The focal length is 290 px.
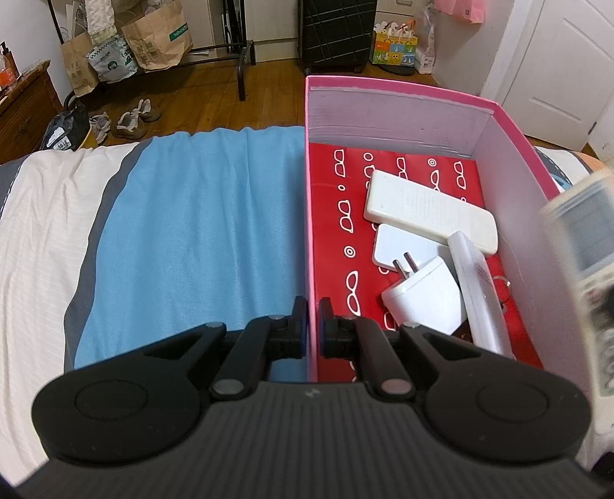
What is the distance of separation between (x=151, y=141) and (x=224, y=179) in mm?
165

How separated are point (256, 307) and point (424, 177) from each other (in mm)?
210

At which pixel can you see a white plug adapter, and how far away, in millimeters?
(426, 299), 189 millimeters

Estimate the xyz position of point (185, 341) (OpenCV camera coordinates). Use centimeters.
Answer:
(-3.9, 3.2, 7.9)

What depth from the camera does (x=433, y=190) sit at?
0.832 feet

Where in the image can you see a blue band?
[200,230]

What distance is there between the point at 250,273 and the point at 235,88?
123.6cm

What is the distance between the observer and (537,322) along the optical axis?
0.606 ft

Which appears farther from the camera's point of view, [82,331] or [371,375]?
[82,331]

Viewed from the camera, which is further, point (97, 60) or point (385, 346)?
point (97, 60)

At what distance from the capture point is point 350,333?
3.82 inches

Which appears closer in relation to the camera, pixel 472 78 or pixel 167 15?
pixel 167 15

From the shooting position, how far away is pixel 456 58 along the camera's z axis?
3.645 ft

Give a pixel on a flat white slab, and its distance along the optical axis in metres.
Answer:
[430,211], 0.242 metres

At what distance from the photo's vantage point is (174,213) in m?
0.279

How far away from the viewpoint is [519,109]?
1031 millimetres

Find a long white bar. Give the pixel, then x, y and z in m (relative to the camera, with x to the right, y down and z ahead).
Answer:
[480, 292], at (0.125, 0.040, 0.182)

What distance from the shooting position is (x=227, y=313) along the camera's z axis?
0.737ft

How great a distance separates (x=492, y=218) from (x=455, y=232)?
0.202 ft

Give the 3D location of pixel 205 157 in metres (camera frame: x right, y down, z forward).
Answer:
(-0.130, -0.099, 0.329)

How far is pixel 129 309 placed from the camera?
222 millimetres
